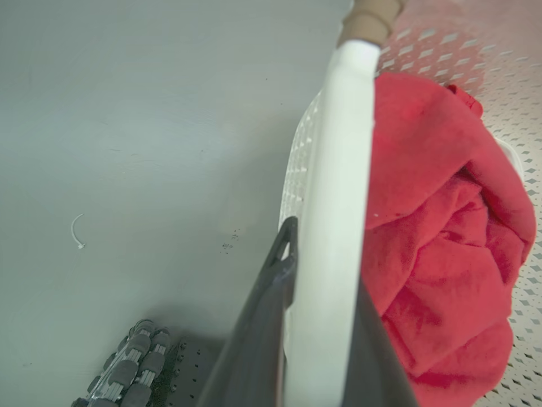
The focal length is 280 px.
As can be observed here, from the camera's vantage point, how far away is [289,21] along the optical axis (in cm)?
35.2

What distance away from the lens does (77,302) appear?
345mm

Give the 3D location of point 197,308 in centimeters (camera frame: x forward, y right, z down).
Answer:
(36.2, -9.4, 13.6)

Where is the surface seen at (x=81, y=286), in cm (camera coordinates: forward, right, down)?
(34.4, -22.2, 9.8)

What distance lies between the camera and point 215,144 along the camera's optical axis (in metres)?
0.352

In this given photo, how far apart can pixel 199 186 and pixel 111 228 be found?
111mm

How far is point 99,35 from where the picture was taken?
0.327 m

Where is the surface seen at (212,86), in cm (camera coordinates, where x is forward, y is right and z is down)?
(35.0, -7.0, -14.1)

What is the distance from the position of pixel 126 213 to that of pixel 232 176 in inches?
5.12

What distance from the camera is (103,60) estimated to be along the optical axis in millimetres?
331

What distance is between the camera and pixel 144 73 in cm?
33.9

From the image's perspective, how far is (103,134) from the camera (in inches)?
13.24

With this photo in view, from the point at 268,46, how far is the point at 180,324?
14.57 inches

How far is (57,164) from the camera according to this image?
1.089 feet

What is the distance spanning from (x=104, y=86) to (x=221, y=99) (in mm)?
127

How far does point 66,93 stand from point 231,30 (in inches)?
7.84

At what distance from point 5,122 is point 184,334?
0.313m

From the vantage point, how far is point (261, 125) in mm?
357
